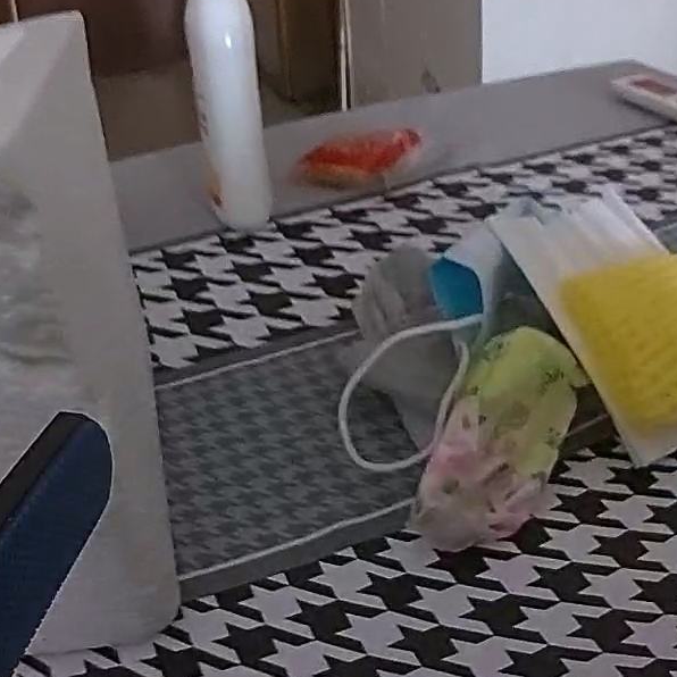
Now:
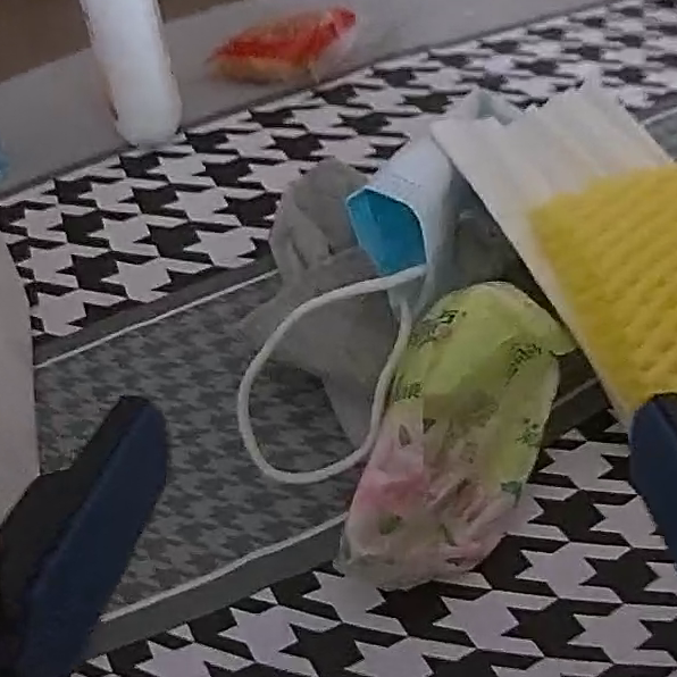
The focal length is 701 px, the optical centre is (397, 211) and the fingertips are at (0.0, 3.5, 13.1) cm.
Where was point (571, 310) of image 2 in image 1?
[588, 355]
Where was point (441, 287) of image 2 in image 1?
[492, 333]
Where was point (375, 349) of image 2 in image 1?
[439, 380]
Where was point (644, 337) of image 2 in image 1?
[645, 382]
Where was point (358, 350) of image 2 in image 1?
[426, 379]
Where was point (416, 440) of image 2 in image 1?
[474, 426]
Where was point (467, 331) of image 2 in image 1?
[512, 354]
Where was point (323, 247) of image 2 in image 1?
[401, 306]
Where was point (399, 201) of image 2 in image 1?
[466, 266]
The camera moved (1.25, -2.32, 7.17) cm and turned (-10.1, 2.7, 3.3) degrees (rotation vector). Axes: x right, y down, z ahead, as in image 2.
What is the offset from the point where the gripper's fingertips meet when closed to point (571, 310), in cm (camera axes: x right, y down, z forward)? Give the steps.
Same point in image 1: (588, 355)
Lens distortion: small
Without the rotation = (588, 355) rotated by (10.1, -2.7, -3.3) degrees = (554, 219)
Parallax in y = 219 - 310 = -91 px
Pixels from centre = 219 - 211 = 8 px
Depth = (focal length · move down - pixels from centre · move ahead) / parallax = (701 · (-2.32) - 8 · 7.17) / (-91) = (-1626.32 - 57.36) / (-91) = -1683.68 / (-91) = 18.5 cm
Right of the camera ≈ 4.8 cm
Down from the camera ≈ 2.7 cm
From the fingertips = (right, down, depth) - fingertips = (4.8, 2.7, 18.5) - (0.0, 3.5, 13.1) = (4.8, -0.8, 5.4) cm
Between the fingers? no
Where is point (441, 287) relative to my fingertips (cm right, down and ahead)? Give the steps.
Same point in image 1: (492, 333)
Lens distortion: small
Without the rotation = (492, 333) rotated by (10.1, -2.7, -3.3) degrees = (461, 203)
Parallax in y = 203 - 287 = -84 px
Pixels from centre = 203 - 211 = -8 px
Depth = (focal length · move down - pixels from centre · move ahead) / parallax = (701 · (-2.32) - (-8) · 7.17) / (-84) = (-1626.32 - (-57.36)) / (-84) = -1568.96 / (-84) = 18.7 cm
Right of the camera = (x - centre x) · depth / focal length = (441 - 397) · 18.7 / 701 = 1.2 cm
Down from the camera = (y - centre y) · depth / focal length = (287 - 211) · 18.7 / 701 = 2.0 cm
From the fingertips = (right, down, depth) - fingertips = (1.2, 2.0, 18.7) - (0.0, 3.5, 13.1) = (1.2, -1.5, 5.6) cm
Between the fingers? no
